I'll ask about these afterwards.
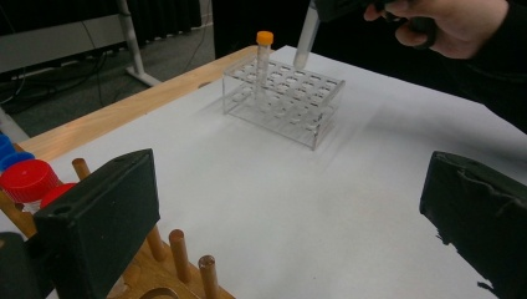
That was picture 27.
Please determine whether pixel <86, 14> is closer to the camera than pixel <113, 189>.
No
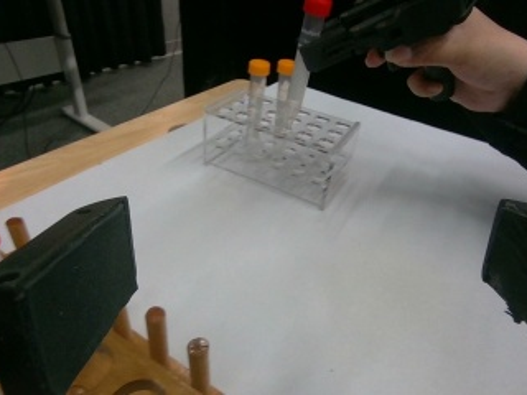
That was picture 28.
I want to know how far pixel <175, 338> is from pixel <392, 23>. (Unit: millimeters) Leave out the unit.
275
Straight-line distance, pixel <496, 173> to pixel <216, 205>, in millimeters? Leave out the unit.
374
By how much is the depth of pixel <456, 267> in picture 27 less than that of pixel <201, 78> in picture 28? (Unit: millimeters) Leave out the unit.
1336
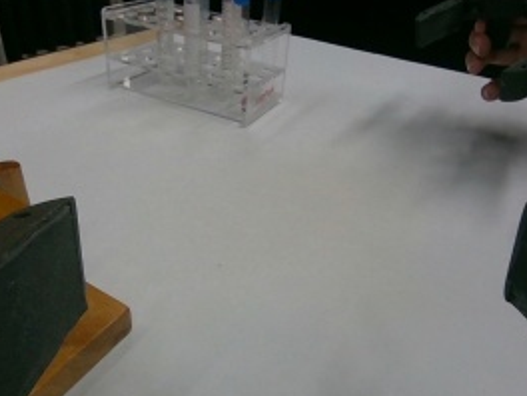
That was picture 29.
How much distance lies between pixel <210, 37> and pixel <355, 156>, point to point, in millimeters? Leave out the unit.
154
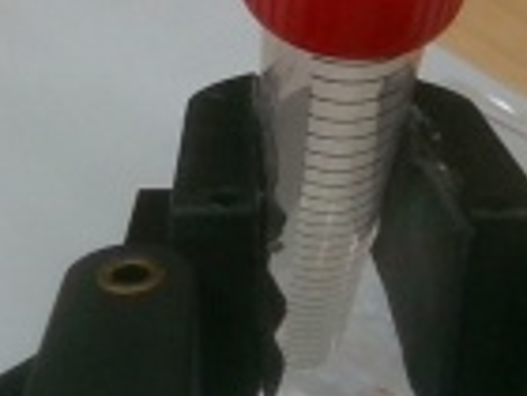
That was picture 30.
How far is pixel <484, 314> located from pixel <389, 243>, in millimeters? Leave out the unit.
20
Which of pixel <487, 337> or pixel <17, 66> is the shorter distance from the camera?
pixel <487, 337>
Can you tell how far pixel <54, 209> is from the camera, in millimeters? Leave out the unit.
271
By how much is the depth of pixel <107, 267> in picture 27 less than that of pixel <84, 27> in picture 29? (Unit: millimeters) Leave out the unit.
2377
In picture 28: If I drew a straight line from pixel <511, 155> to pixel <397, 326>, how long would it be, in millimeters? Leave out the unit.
218
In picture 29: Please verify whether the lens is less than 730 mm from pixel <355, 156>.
Yes
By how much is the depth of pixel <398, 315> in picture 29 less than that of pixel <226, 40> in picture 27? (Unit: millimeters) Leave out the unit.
1328
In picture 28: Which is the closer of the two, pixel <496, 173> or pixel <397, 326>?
pixel <397, 326>
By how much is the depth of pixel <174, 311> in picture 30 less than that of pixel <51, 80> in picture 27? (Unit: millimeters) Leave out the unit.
1646
